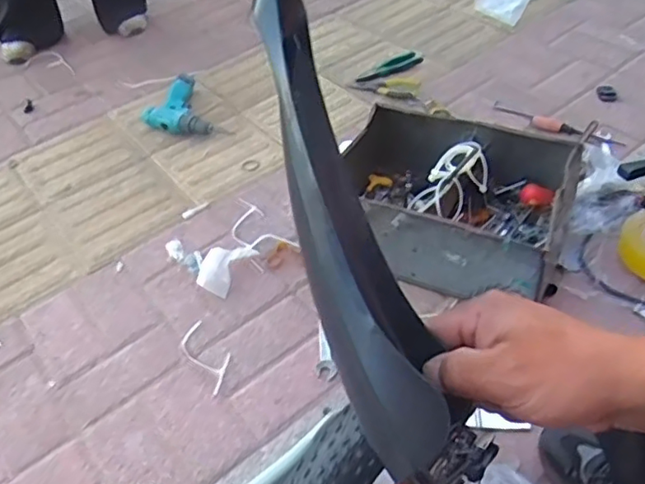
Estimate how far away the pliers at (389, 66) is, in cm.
153.5
